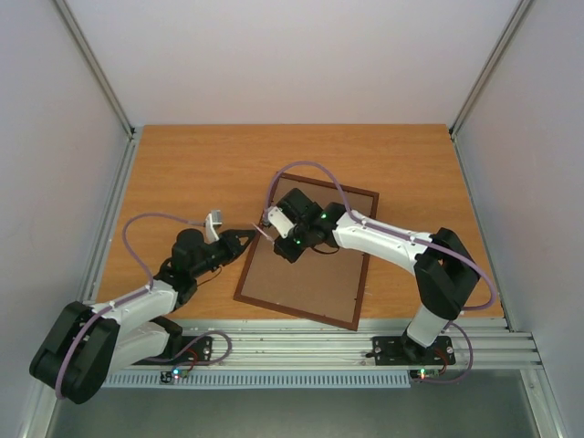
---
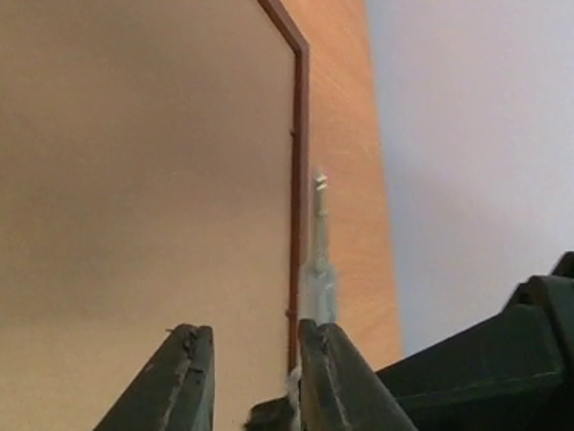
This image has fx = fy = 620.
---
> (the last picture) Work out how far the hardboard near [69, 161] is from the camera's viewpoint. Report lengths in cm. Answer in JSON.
{"value_cm": 24.2}
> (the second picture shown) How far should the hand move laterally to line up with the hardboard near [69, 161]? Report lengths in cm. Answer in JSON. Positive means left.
{"left_cm": 7.5}
